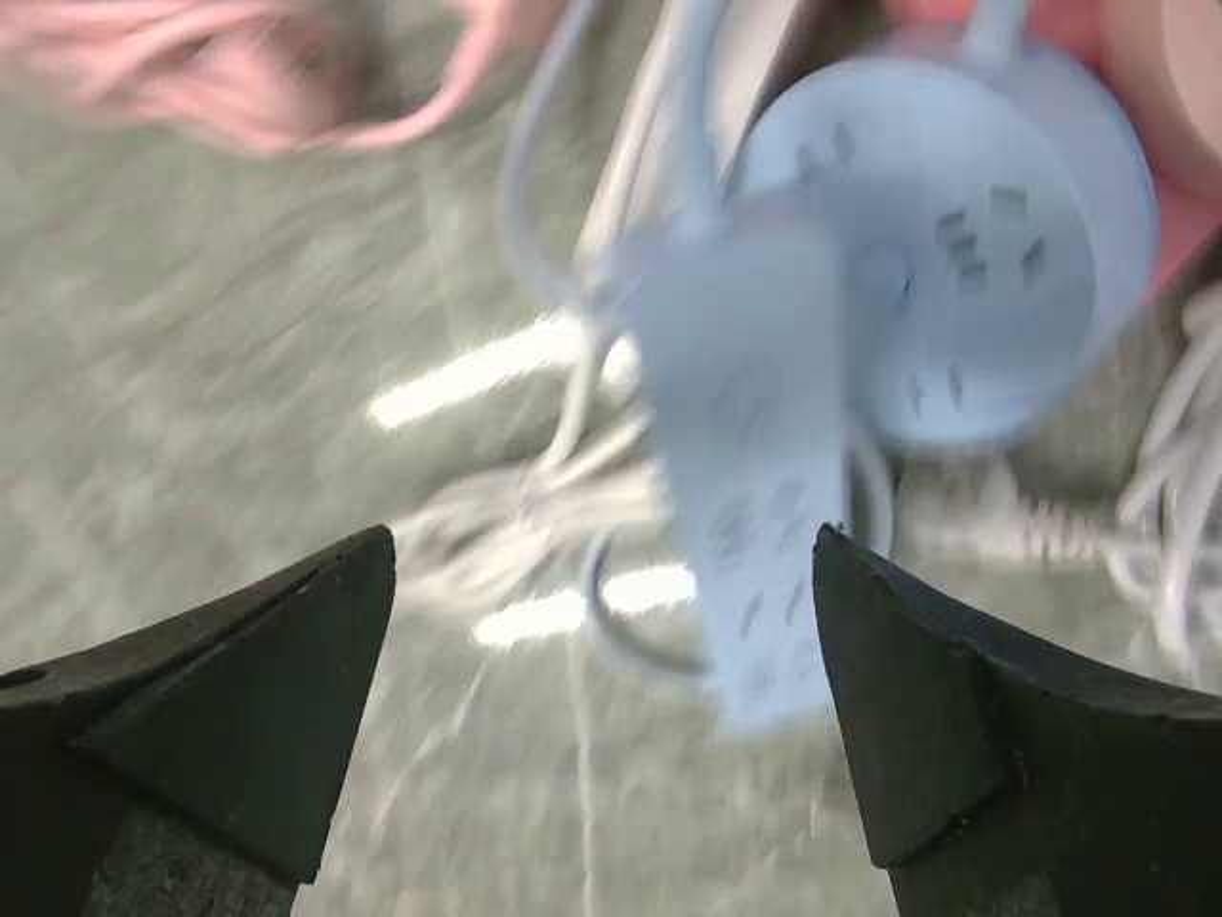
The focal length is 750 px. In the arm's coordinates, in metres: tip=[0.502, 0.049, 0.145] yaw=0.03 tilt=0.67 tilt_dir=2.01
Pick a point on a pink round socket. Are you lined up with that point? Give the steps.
Pink round socket: pixel (1159, 42)
Going straight down, the gripper lands at: (719, 416)
Offset right in the picture ≈ 0.096 m
Offset up in the picture ≈ 0.096 m
Picture right, in the arm's axes = (cos(yaw), sin(yaw)) = (cos(0.03), sin(0.03)) = (1.000, 0.030)
Picture up, in the arm's axes = (-sin(yaw), cos(yaw)) = (-0.030, 1.000)
Move = offset right × picture right + offset up × picture up = 0.096 × (1.000, 0.030) + 0.096 × (-0.030, 1.000) = (0.093, 0.099) m
Target = tip + move = (0.502, 0.049) + (0.093, 0.099) = (0.595, 0.148) m
Length of the move = √(0.093² + 0.099²) = 0.136 m
Lined up (within 0.02 m)? 0.136 ≥ 0.02, so no
